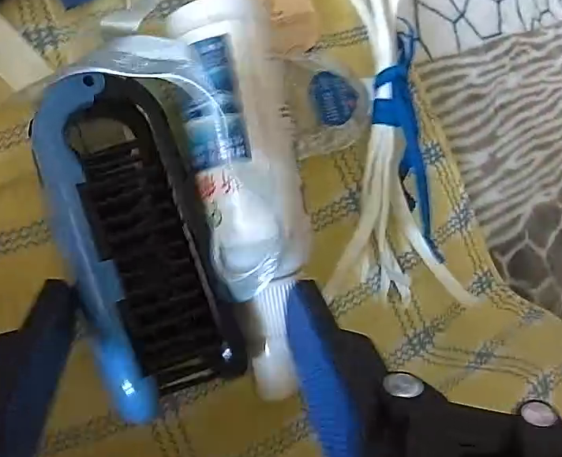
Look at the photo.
1. the camera and point column 48, row 184 less than 20 cm apart? Reply YES or NO.
YES
2. Camera-to-point column 206, row 252 range, in centimeters?
12.1 cm
3. Measure point column 206, row 252 to point column 300, row 441, straight line. Use centimeters.
7.5 cm
4. Of the two, point column 234, row 384 and point column 253, row 155, which is closest to the camera?
Point column 253, row 155
5. Would point column 36, row 280 be more than 30 cm from the camera in this shot? Reply YES or NO.
NO
6. What's the distance to point column 215, row 447 from the camera position, in centimeters?
13.9 cm
7. How far away does point column 300, row 441 sit from the point where this was shot, in centimeters?
15.0 cm
